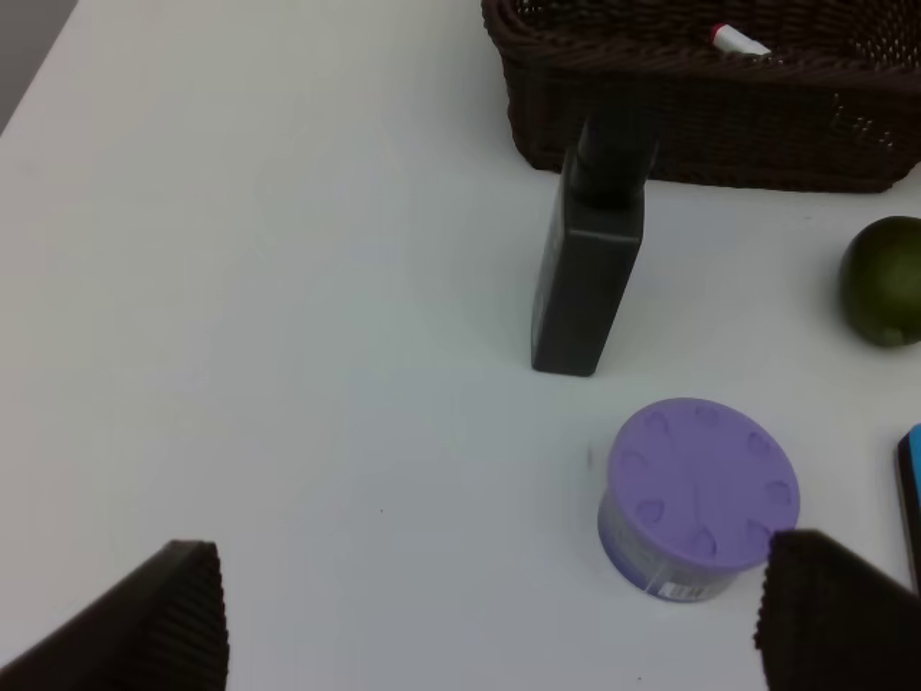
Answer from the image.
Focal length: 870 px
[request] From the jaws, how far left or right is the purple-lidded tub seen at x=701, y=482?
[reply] 91mm right
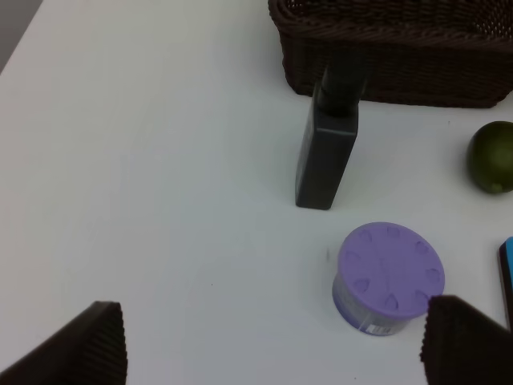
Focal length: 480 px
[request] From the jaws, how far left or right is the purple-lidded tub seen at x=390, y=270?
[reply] 91mm right
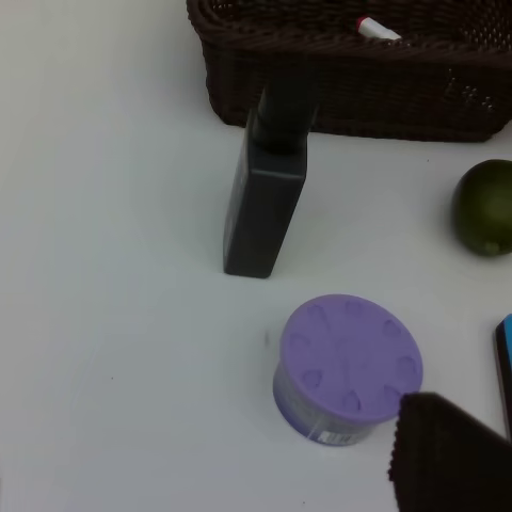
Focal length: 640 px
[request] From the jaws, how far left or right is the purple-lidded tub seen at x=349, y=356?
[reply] 91mm right
